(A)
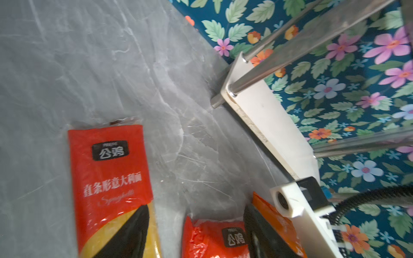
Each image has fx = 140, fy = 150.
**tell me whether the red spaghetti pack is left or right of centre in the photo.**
left

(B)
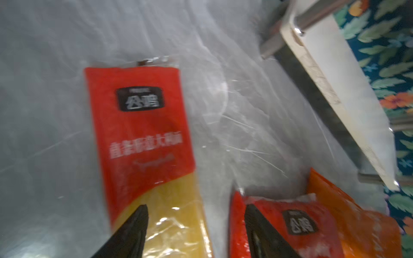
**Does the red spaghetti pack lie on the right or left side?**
left

